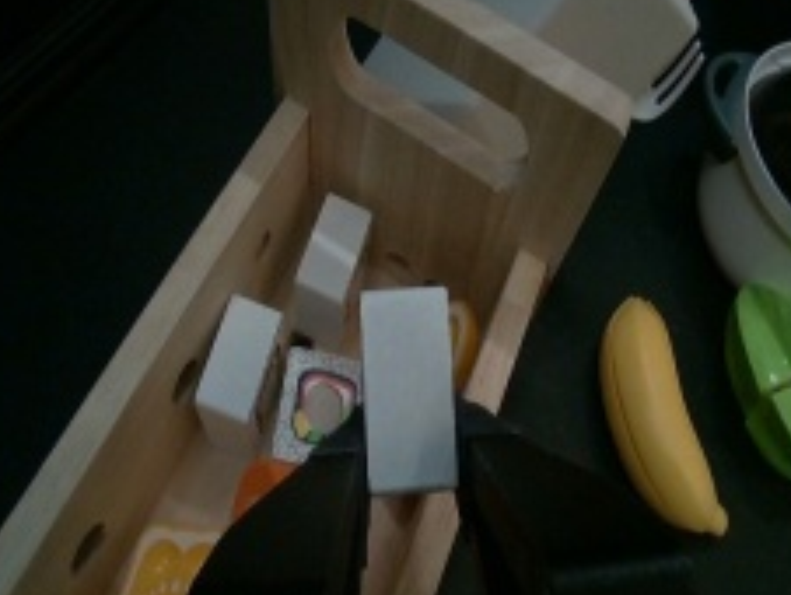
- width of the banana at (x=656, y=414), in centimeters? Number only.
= 3.2
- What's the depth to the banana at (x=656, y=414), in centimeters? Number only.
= 23.9
